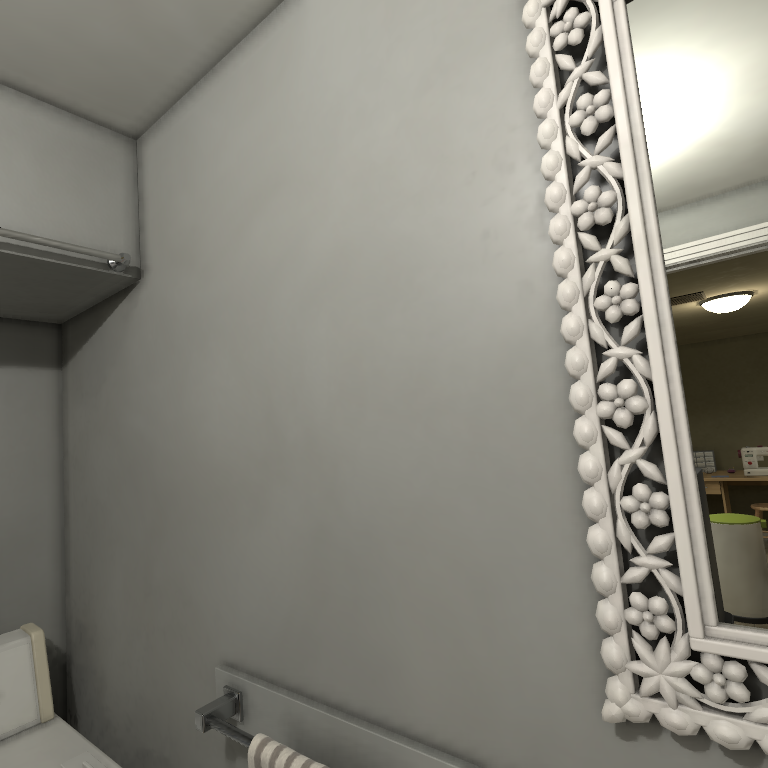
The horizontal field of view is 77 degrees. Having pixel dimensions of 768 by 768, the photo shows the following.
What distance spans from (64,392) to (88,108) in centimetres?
78.0

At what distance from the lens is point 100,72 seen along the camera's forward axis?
946 millimetres

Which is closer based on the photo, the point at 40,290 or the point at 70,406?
the point at 40,290

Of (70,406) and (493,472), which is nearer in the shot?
(493,472)

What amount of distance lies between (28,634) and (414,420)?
46.58 inches

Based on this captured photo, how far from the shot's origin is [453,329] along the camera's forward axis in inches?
23.54

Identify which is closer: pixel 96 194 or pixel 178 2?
pixel 178 2

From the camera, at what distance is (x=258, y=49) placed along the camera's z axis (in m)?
0.866

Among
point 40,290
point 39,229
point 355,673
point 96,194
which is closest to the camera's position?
point 355,673

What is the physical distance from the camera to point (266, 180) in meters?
0.840

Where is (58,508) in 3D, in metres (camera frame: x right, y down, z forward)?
(-0.930, 0.356, 1.368)

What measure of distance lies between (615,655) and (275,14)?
106.2 centimetres

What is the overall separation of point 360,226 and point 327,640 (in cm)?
61.6

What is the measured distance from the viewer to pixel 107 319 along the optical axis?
4.046ft

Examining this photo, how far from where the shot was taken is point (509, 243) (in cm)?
55.5

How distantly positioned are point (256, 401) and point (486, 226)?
19.24 inches

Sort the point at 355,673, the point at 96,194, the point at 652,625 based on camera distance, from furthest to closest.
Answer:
the point at 96,194
the point at 355,673
the point at 652,625

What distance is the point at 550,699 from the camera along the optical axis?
0.511 metres

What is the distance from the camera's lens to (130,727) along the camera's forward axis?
109.2 cm

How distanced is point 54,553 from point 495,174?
150.1cm

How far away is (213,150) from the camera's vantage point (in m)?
0.948

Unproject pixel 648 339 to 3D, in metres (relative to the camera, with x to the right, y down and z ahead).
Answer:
(0.241, -0.041, 0.437)

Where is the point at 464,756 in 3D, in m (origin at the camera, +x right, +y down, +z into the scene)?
(0.096, 0.445, 0.571)
